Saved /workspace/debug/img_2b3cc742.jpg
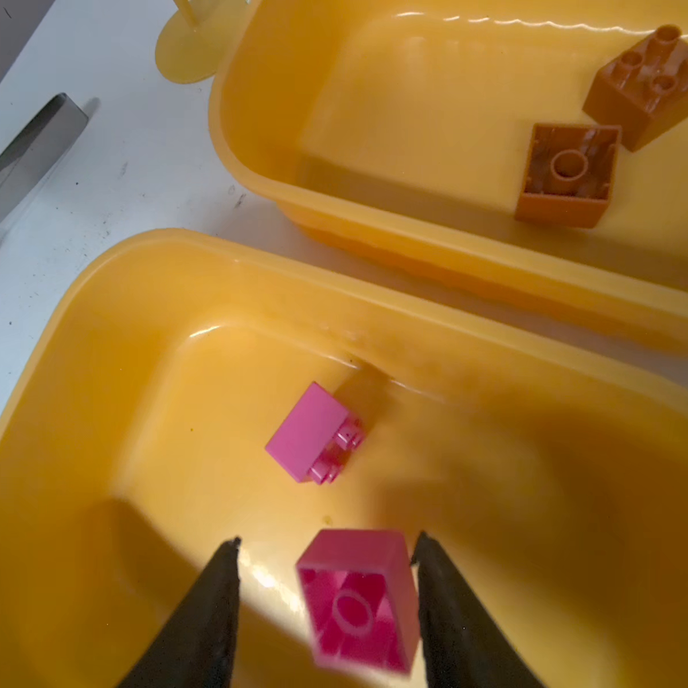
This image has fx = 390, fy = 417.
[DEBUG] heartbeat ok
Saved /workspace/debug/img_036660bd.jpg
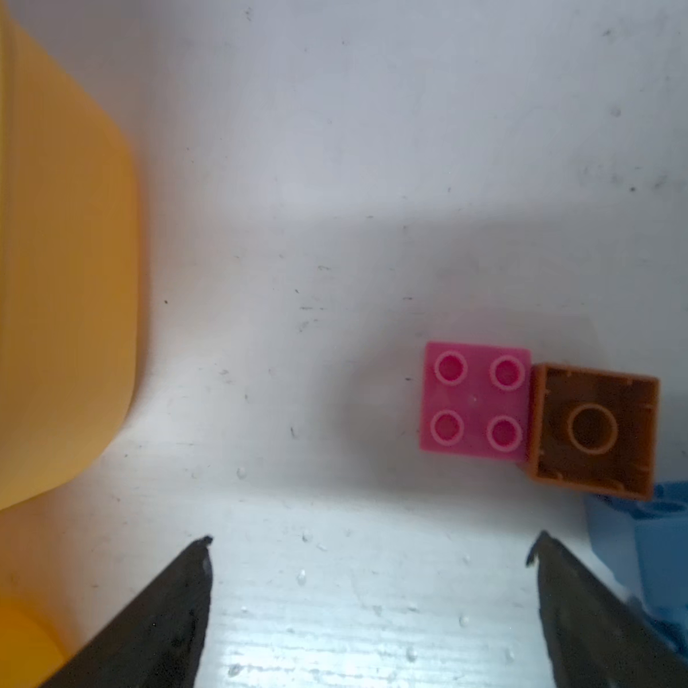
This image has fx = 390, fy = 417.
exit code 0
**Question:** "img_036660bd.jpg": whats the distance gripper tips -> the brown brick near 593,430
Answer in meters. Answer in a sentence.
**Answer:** Measured from the fingertips, the brown brick near 593,430 is 0.073 meters away.

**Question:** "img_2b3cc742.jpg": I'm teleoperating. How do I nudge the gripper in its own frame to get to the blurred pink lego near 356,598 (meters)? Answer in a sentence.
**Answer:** For the tool tip to get to the blurred pink lego near 356,598, move it 0.008 meters to the right, 0.029 meters down and 0.009 meters forward.

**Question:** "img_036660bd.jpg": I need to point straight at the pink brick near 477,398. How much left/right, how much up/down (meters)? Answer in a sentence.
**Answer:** In the plane normal to the approach direction, the tool must move to align with the pink brick near 477,398 by 0.031 meters to the right and 0.020 meters up.

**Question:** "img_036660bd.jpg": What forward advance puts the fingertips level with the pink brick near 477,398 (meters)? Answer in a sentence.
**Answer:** The approach-axis offset between the TCP and the pink brick near 477,398 is 0.036 meters.

